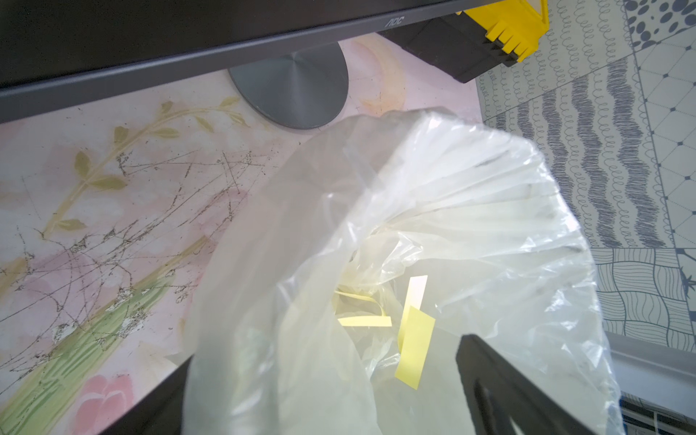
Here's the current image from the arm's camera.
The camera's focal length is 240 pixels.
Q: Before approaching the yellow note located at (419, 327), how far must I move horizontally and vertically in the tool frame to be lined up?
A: Go 6.7 cm right and 9.7 cm down.
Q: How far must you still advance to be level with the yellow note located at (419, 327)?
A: It's 9.1 cm.
